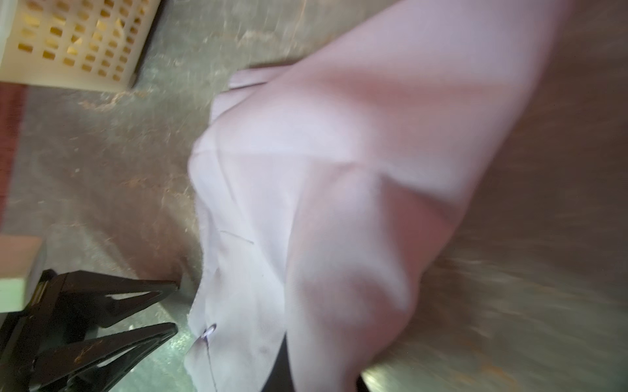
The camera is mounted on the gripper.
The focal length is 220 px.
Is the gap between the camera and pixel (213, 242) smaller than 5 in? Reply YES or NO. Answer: NO
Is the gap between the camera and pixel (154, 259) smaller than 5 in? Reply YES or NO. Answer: NO
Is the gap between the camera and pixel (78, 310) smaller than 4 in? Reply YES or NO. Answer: NO
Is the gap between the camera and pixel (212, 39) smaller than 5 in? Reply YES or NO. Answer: NO
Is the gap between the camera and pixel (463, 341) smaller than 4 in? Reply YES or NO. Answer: NO
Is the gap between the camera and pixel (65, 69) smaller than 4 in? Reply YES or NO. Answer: NO
